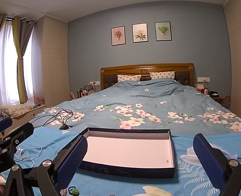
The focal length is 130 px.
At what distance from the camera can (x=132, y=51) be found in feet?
7.938

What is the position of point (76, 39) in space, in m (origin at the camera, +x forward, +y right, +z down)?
(2.785, -1.099, -1.398)

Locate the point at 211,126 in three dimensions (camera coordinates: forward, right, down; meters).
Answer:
(0.567, 0.488, 0.158)

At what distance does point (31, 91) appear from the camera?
2373mm

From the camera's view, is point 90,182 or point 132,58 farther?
point 132,58

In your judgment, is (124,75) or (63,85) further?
(63,85)

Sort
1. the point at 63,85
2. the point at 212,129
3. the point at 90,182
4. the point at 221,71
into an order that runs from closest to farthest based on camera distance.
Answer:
1. the point at 90,182
2. the point at 212,129
3. the point at 221,71
4. the point at 63,85

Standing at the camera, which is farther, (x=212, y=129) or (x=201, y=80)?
(x=201, y=80)

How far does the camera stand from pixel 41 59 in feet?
7.285

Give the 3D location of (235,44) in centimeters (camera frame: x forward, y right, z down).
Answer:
(151.4, 203.4, -101.3)

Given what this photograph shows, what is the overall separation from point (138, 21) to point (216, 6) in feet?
5.725

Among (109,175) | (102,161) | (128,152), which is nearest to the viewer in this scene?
(109,175)

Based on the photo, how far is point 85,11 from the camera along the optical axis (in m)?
2.385

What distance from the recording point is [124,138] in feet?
1.407

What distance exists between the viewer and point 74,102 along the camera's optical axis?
141.3cm

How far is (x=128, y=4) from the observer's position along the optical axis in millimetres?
2243

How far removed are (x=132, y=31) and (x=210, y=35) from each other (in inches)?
61.31

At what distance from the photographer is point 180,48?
2104 millimetres

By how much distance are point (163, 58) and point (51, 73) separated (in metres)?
2.329

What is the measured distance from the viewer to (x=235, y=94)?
1708 millimetres

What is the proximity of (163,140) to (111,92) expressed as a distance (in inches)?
60.59

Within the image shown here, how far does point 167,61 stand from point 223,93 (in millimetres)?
1306

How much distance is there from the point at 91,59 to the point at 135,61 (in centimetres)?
97.9
